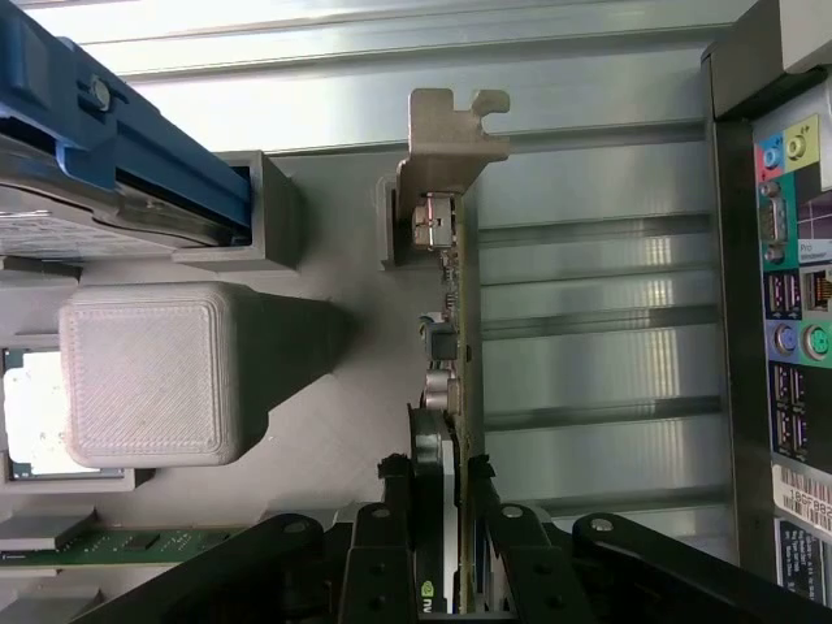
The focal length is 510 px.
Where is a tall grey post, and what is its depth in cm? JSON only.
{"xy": [156, 372], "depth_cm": 7.6}
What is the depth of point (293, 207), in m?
0.208
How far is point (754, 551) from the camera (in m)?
0.205
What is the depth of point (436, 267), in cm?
21.7
